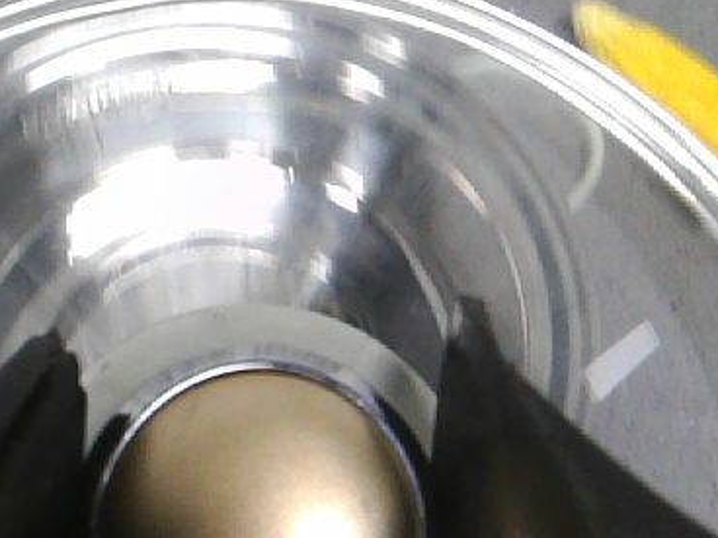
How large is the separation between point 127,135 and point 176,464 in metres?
0.11

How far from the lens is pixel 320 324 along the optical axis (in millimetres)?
125

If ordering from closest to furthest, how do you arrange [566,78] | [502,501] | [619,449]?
[502,501]
[566,78]
[619,449]

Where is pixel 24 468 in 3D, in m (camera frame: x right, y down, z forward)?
(-0.033, 0.020, 0.095)

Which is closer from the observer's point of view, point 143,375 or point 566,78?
point 143,375

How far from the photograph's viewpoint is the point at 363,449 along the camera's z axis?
0.364ft

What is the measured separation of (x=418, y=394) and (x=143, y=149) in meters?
0.10

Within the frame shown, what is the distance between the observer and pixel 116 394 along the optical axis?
119 millimetres

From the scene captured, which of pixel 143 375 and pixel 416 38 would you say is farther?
pixel 416 38

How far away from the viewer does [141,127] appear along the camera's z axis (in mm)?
203

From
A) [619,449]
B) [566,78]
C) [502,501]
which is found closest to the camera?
[502,501]

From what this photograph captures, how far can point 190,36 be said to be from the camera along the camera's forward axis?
0.19m

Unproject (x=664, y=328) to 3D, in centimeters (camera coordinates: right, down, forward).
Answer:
(13.5, 2.6, 44.3)

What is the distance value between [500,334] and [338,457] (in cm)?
16.7

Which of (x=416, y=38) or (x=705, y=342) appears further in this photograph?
(x=705, y=342)

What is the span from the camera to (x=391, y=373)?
126mm

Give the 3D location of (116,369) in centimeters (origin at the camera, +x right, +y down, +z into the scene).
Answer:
(-3.1, 1.3, 12.2)

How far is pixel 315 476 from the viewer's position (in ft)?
0.36

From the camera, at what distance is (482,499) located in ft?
0.35

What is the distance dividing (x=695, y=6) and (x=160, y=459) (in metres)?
0.49

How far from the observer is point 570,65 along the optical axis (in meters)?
0.18

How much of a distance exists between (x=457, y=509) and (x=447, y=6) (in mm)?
105

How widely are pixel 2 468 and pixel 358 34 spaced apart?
0.428ft
